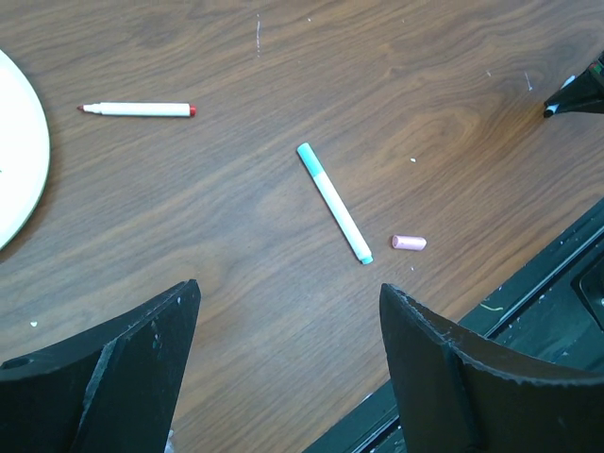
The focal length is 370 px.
**how far is it point x=73, y=194 to point x=280, y=419
Report lengths in inches. Tell me briefly.**
Approximately 9.4 inches.

**Quick one: point x=401, y=216 or point x=73, y=194, which is farther out from the camera? Tell me briefly.**
It's point x=401, y=216.

**Which is further off, point x=410, y=428 or point x=280, y=419? Tell me briefly.**
That's point x=280, y=419.

**Please tell me the depth of point x=85, y=58 as seen from the camera. Report lengths in inches. Tell me briefly.**
Maybe 11.5 inches.

**Looking at this photo, what's the depth of point x=182, y=176 in inches? Tell me briefly.**
11.9 inches or so.

**What depth would a depth sensor at the camera report for point x=559, y=324 in inches? Tell me briefly.**
It's about 15.7 inches away.

**How distant is point x=401, y=216 from point x=85, y=58 in inches? Tell me briefly.**
They're about 12.1 inches apart.

